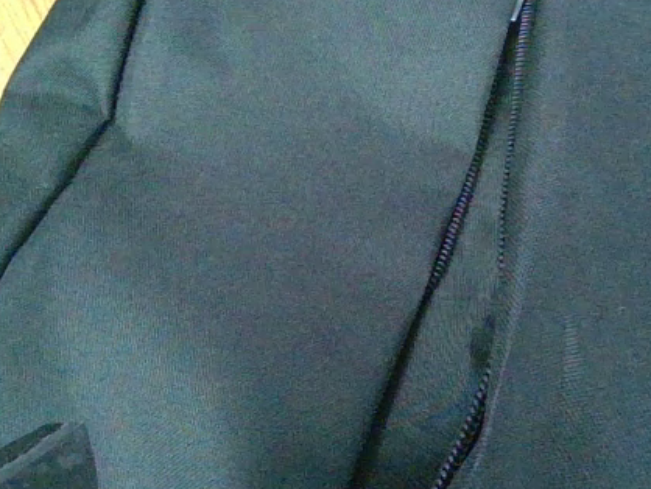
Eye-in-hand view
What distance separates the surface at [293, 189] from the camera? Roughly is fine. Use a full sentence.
Relative to the camera, the surface at [293, 189] sits at a depth of 167 millimeters.
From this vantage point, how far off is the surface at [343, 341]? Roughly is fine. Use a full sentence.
The surface at [343, 341] has a depth from the camera of 145 millimeters.
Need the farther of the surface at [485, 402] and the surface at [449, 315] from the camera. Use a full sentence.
Of the surface at [485, 402] and the surface at [449, 315], the more distant from the viewpoint is the surface at [449, 315].
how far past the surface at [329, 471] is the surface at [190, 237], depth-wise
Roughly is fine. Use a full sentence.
The surface at [190, 237] sits deeper in the scene than the surface at [329, 471], by 32 millimeters.
